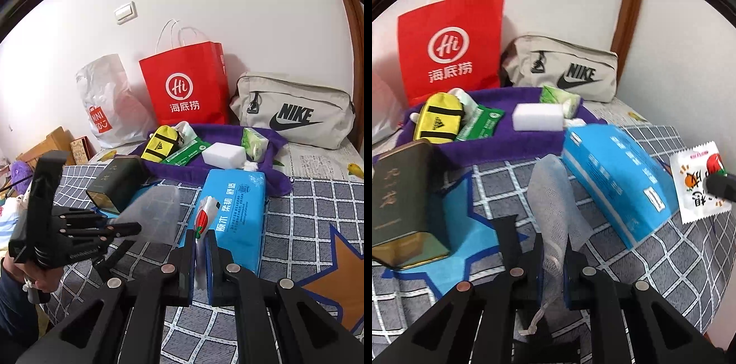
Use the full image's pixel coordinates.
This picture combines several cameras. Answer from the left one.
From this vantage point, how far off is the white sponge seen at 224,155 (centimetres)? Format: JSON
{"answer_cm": 32.0}
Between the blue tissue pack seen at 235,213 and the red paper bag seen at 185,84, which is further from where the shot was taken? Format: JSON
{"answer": "red paper bag"}
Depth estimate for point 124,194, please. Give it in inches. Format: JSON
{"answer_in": 13.1}
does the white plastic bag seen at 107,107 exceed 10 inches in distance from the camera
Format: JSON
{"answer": true}
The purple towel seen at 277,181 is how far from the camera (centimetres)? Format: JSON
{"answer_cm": 26.1}
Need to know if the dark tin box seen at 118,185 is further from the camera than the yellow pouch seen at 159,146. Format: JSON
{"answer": false}
